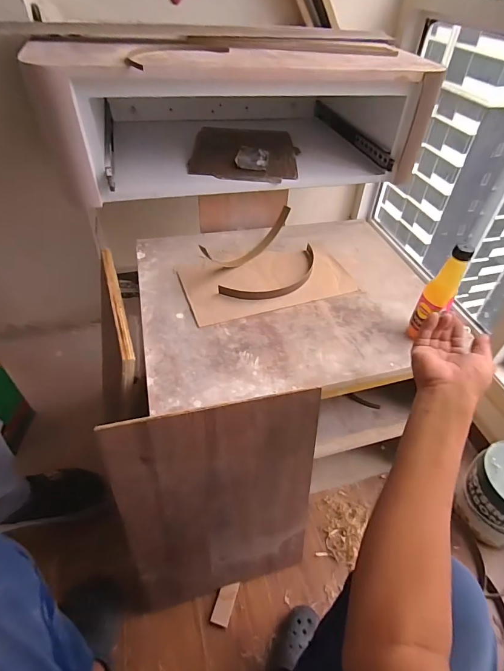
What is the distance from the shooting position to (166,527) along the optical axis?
68.2cm

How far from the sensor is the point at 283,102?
3.859ft

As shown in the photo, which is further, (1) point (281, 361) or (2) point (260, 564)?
(2) point (260, 564)

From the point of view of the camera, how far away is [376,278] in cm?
83.1

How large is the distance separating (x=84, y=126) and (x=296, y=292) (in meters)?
0.51

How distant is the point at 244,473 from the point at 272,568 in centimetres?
33.0

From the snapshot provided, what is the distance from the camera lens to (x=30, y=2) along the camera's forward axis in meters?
0.78

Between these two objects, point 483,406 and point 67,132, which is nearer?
point 67,132

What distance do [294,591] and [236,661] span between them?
161 millimetres

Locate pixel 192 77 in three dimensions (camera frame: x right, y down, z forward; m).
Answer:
(-0.108, -0.479, 0.672)

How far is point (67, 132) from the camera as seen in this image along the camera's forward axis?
0.69 m

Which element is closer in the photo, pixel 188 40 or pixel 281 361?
pixel 281 361

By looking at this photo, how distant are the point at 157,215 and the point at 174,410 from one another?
3.161ft

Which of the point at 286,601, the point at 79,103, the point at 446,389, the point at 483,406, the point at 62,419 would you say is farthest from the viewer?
the point at 62,419

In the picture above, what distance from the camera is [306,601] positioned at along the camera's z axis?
0.82m

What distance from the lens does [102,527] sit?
1012 millimetres

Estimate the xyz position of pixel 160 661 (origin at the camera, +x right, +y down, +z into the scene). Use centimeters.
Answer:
(-16.9, 61.4, 75.1)

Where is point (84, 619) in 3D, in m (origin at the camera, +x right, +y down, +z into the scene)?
(-0.326, 0.557, 0.786)

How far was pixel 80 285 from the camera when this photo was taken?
123.0 centimetres

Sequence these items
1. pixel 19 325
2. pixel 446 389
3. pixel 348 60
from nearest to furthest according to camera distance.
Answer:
pixel 446 389
pixel 348 60
pixel 19 325

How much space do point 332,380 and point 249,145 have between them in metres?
0.65

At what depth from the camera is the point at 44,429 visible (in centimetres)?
128.3

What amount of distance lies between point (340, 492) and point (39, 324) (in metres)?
1.03
